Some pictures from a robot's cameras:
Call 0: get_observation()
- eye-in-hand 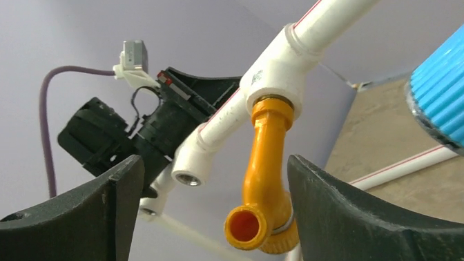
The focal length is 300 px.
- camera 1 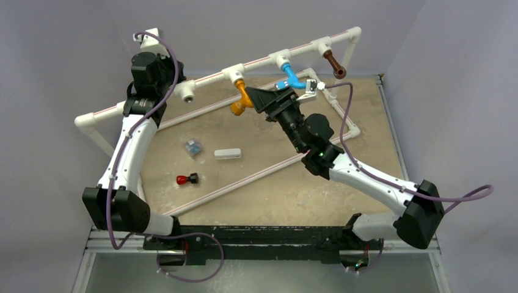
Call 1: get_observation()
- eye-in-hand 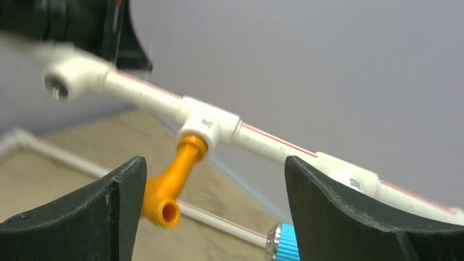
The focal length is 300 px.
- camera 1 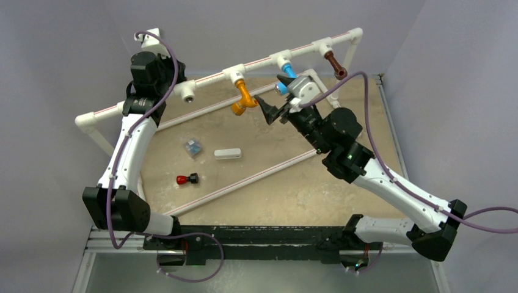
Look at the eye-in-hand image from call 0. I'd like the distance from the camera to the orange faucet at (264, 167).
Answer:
16.5 centimetres
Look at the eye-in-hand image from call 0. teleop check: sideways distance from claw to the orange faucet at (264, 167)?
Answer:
2.6 centimetres to the right
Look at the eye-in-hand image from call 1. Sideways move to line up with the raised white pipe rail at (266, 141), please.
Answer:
5.0 centimetres to the right
